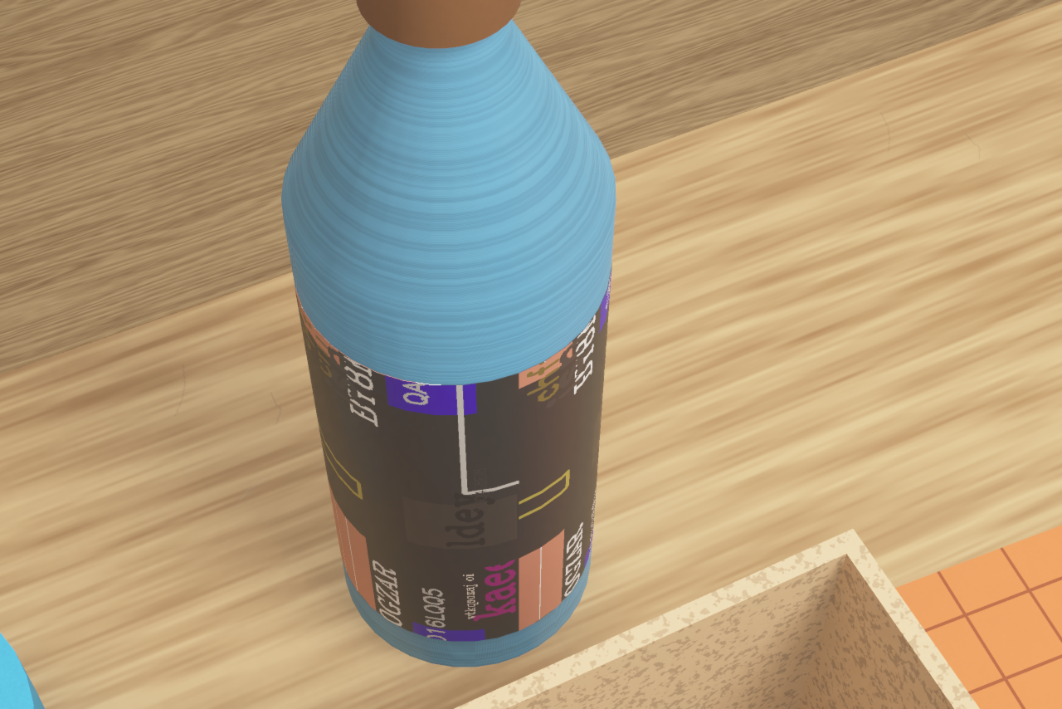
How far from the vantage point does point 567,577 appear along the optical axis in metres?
0.426

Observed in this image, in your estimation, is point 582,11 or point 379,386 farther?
point 582,11

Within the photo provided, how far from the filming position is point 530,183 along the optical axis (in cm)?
31.1

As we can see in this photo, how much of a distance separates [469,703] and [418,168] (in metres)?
0.098

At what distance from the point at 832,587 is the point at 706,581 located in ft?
0.407

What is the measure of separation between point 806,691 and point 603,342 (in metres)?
0.090

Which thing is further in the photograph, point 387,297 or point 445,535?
point 445,535

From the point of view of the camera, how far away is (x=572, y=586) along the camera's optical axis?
434 millimetres

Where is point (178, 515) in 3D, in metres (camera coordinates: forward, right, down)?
(0.466, -0.099, 0.045)

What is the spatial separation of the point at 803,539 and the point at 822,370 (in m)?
0.059

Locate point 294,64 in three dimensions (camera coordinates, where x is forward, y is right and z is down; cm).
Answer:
(180.4, -25.7, -31.6)

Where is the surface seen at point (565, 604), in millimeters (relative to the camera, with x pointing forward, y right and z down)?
(437, 9, 66)

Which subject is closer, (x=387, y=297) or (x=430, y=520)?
(x=387, y=297)

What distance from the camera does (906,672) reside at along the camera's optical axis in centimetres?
31.6

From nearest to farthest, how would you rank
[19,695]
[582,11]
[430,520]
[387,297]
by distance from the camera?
[387,297] < [430,520] < [19,695] < [582,11]

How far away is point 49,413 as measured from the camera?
48.6 cm

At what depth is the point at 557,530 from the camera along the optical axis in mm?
400

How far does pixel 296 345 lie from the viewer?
50.1 cm

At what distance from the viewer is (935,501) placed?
470 mm

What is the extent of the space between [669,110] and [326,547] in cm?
135.9

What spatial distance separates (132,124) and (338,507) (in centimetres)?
142.1

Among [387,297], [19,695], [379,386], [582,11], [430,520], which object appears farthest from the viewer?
[582,11]

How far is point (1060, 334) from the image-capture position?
1.658 ft
